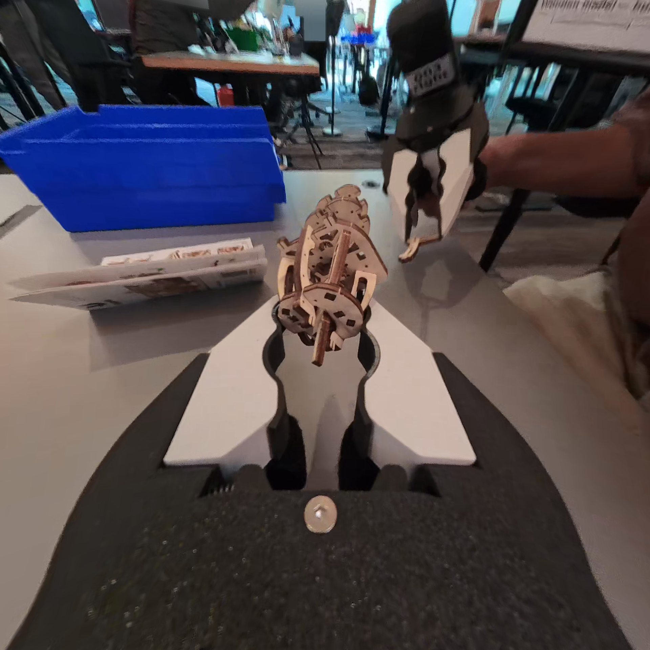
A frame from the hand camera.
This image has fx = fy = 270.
the blue bin seen at 147,165 to pixel 543,62 dist	23.9 inches
the grey table seen at 52,369 depth value	8.3 inches
greater camera distance (pixel 431,301, the open instruction booklet seen at 158,277)	Pixel 431,301
sensor-to-partly built wooden model seen at 334,253 distance	4.3 inches
distance camera to the blue bin seen at 147,165	12.1 inches
front-most of pixel 628,37, pixel 316,86	Pixel 628,37
